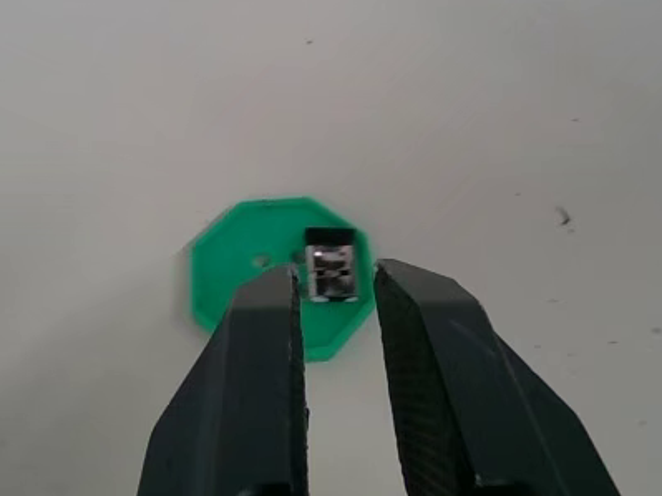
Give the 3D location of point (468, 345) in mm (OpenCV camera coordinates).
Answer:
(15, 11, 73)

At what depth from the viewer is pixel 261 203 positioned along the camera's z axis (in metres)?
0.17

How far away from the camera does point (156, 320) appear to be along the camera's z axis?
156mm

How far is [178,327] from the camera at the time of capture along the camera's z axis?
155 millimetres

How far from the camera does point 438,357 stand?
7.2 cm

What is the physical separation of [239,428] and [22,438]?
94mm

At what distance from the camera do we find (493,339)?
7.4 cm

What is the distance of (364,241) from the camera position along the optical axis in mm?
168

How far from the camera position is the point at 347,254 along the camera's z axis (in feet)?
0.54

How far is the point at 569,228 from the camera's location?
17.9 centimetres

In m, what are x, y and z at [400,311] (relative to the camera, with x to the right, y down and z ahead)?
(0.009, 0.008, 0.087)

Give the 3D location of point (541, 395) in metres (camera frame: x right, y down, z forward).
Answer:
(0.021, 0.015, 0.069)

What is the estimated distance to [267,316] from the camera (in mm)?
76
